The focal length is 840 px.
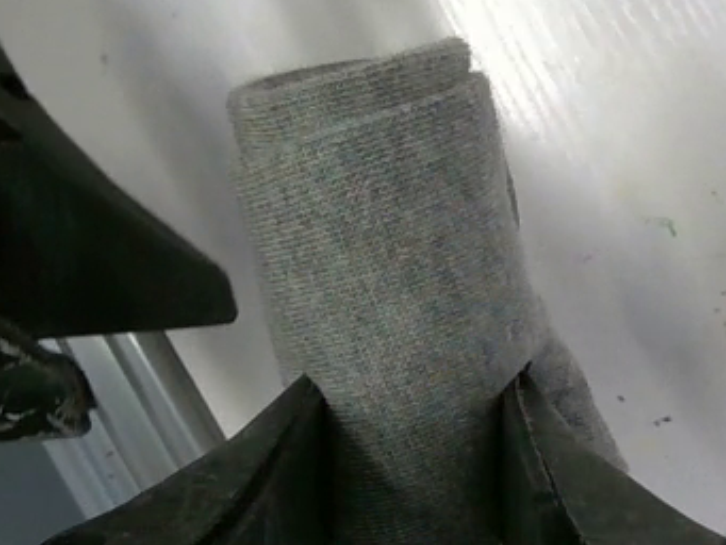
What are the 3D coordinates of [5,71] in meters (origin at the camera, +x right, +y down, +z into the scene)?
(-0.089, -0.050, 0.219)

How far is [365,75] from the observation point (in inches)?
4.48

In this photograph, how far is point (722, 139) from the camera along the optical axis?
9.98 inches

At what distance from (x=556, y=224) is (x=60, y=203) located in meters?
0.159

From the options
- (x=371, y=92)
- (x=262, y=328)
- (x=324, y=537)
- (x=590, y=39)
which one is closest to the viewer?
(x=371, y=92)

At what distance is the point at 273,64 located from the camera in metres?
0.326

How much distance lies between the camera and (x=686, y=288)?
0.269 metres

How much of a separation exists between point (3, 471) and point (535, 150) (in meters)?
0.337

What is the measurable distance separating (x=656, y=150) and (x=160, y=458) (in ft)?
0.870

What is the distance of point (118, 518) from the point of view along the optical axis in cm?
8.6

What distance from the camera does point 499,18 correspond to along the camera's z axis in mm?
279

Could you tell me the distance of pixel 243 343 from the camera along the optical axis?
0.363 metres

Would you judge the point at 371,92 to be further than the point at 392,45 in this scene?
No

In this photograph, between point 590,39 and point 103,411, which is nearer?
point 590,39

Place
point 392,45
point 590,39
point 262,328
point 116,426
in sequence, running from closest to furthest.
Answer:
1. point 590,39
2. point 392,45
3. point 262,328
4. point 116,426

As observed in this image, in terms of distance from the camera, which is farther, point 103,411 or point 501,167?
point 103,411

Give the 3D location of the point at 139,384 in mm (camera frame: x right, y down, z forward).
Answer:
(-102, 51, 396)

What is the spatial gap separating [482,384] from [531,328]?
16mm

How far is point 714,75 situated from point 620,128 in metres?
0.033

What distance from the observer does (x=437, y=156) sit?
11.6 cm

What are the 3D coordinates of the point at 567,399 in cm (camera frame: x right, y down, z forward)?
(3.4, 2.1, 13.8)

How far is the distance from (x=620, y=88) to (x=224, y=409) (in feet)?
0.719

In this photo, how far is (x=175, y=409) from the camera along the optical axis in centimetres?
38.9
